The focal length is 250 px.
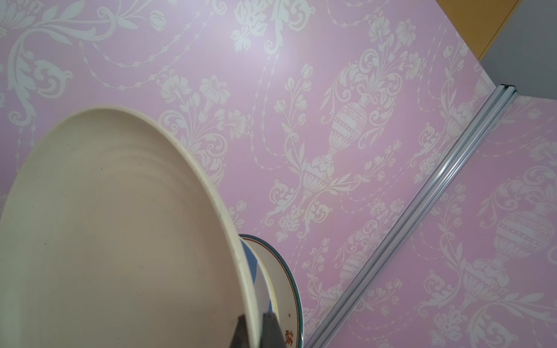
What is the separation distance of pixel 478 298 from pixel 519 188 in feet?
0.79

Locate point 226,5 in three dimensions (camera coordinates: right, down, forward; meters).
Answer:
(-0.083, -0.239, 0.393)

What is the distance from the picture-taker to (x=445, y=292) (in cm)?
62.9

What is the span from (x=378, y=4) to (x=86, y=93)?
0.51 meters

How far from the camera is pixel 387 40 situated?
52.7cm

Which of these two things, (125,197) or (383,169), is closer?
(125,197)

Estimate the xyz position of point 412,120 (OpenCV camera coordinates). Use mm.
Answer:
(304, -113, 628)

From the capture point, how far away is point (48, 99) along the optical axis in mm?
336

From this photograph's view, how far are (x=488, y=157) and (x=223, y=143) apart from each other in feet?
2.09

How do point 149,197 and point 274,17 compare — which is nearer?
point 149,197

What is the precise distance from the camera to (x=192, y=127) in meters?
0.43

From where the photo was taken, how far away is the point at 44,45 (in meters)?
0.32

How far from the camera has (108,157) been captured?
12.8 cm

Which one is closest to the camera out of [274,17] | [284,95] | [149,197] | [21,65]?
[149,197]

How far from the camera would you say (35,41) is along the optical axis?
31.2cm

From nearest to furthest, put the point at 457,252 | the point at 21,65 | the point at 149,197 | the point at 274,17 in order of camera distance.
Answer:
the point at 149,197, the point at 21,65, the point at 274,17, the point at 457,252

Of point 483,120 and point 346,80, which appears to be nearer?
point 346,80

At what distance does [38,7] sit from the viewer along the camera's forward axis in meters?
0.30

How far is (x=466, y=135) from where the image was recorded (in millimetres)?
699

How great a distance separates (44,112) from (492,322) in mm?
878

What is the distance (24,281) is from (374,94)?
23.23 inches

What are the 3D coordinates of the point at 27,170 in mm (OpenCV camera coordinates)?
(-147, -2, 135)

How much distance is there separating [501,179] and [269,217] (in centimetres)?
53.4
